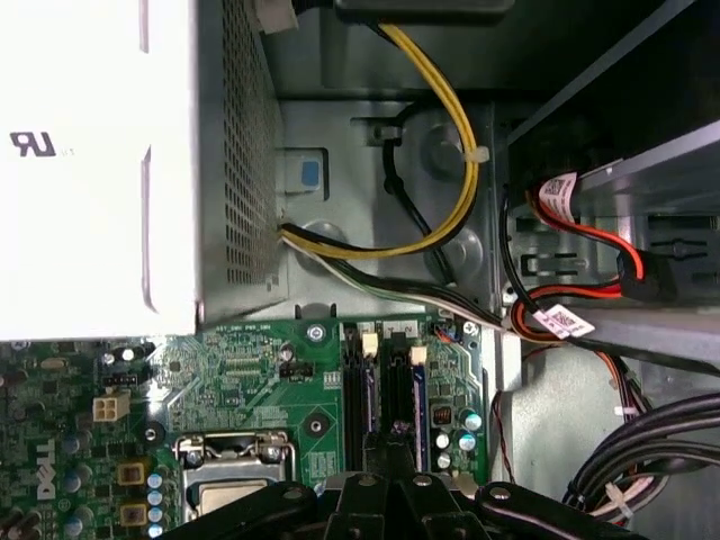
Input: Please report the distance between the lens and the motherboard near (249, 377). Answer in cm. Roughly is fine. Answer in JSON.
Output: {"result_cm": 21}
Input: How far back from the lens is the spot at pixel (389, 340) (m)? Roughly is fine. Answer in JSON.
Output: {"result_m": 0.21}
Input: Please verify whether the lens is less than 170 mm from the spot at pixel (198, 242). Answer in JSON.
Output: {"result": true}
